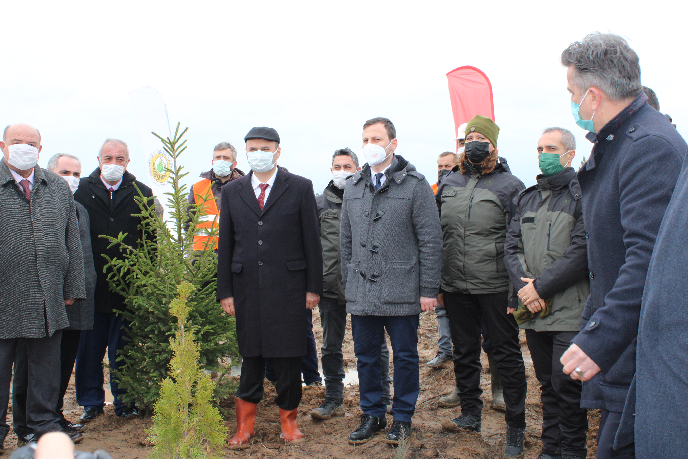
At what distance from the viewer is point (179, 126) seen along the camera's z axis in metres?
4.62

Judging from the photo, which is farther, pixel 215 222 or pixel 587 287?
pixel 215 222

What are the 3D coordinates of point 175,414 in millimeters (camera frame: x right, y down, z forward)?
(-788, 864, 2305)

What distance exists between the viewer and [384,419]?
15.0 feet

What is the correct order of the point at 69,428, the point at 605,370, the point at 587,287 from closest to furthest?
the point at 605,370
the point at 587,287
the point at 69,428

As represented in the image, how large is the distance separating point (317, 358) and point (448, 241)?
3274mm

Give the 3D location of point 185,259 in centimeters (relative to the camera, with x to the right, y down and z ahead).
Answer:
(-151, 28, 469)

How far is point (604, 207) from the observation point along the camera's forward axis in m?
2.27

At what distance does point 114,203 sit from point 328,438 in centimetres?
319

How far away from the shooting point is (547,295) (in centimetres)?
375

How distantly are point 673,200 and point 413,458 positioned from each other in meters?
3.19

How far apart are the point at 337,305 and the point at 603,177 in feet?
11.3

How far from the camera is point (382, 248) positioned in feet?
14.3

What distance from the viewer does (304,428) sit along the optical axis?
4.75 m

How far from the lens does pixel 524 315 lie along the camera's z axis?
12.8 ft

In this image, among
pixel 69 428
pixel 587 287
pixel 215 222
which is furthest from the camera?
pixel 215 222

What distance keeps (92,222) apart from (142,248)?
1.82 ft

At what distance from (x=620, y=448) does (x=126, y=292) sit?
4.36m

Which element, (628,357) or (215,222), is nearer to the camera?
(628,357)

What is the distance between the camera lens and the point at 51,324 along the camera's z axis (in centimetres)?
419

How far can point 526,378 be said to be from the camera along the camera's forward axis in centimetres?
627

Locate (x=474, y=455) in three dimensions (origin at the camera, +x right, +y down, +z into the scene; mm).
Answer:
(1069, 1858, 4055)

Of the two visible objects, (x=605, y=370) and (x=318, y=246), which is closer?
(x=605, y=370)
